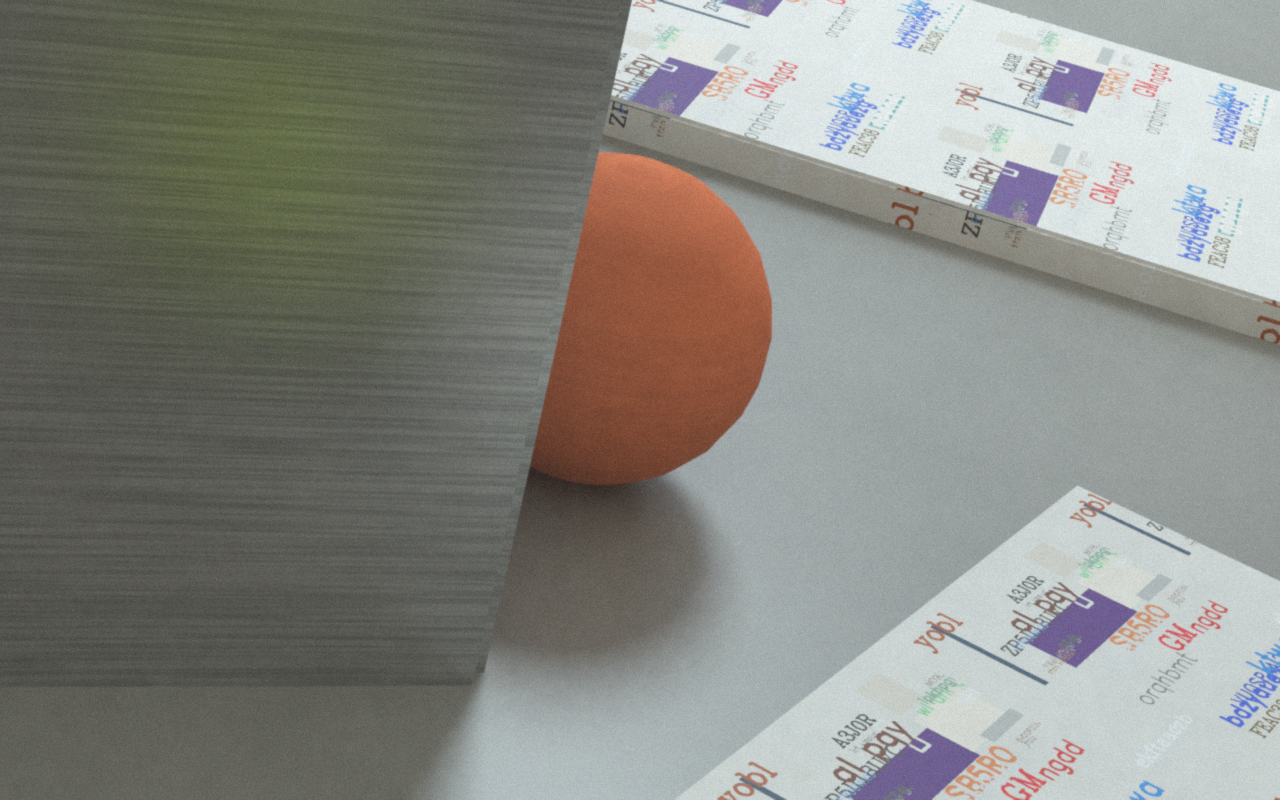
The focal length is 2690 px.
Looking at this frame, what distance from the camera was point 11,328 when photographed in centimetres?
35.3

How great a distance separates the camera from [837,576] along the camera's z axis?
0.457 metres

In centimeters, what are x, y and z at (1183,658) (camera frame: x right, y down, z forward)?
(8.3, 3.9, 41.0)

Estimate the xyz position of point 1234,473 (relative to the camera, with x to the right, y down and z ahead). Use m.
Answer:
(0.116, 0.014, 0.525)

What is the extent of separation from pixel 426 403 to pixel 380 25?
58 mm

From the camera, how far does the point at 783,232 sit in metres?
0.583

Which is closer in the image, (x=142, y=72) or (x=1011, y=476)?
(x=142, y=72)

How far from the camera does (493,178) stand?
36.3 cm

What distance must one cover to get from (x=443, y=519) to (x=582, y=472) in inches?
2.55

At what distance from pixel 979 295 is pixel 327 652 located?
22.5 cm

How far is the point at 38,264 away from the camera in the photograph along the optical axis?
349mm

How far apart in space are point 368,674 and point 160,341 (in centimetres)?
6.6

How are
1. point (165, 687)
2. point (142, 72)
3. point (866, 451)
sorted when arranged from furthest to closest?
point (866, 451)
point (165, 687)
point (142, 72)

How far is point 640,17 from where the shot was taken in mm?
658

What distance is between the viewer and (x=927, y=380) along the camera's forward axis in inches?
20.98

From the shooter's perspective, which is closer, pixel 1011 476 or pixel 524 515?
pixel 524 515

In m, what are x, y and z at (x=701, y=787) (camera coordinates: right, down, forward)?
(0.008, 0.051, 0.354)

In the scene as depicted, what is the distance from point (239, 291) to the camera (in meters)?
0.360

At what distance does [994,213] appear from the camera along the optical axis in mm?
593

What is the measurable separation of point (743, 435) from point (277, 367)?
0.478 feet

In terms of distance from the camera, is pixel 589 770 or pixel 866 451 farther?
pixel 866 451

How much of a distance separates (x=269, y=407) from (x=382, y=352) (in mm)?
17

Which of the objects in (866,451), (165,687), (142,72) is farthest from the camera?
(866,451)
